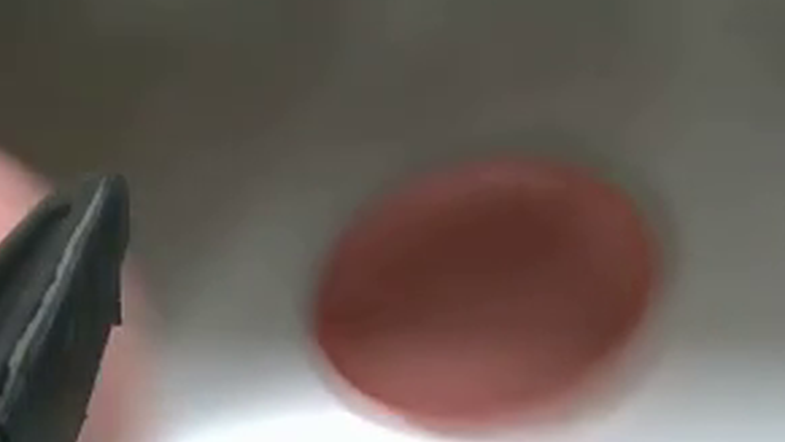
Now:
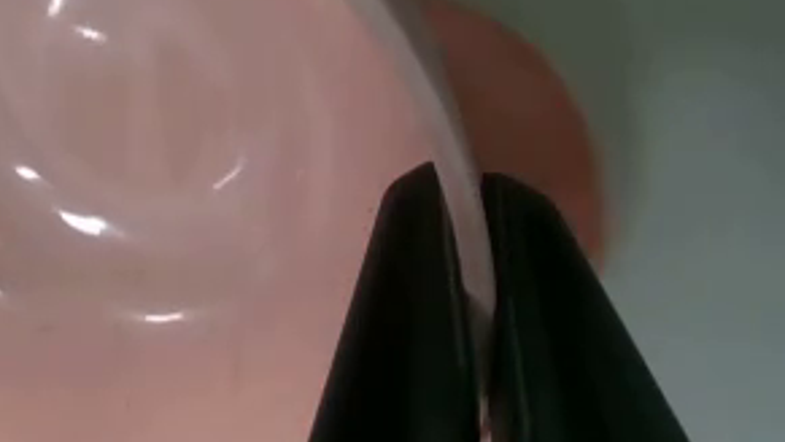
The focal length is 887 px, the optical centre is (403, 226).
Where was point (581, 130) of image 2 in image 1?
[644, 234]
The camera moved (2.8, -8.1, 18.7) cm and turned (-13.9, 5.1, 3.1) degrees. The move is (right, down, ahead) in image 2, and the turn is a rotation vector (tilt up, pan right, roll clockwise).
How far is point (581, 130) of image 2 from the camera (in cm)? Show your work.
Match in image 1: (644, 234)
Lens distortion: small
With the camera's turn undone = (644, 234) rotated by (13.9, -5.1, -3.1) degrees = (561, 6)
Parallax in y = 6 - 130 = -124 px
Pixels from centre = 6 - 226 = -220 px
Depth = (focal length * move down - pixels from centre * move ahead) / parallax = (887 * (-8.1) - (-220) * 18.7) / (-124) = (-7184.7 - (-4114)) / (-124) = -3070.7 / (-124) = 24.8 cm
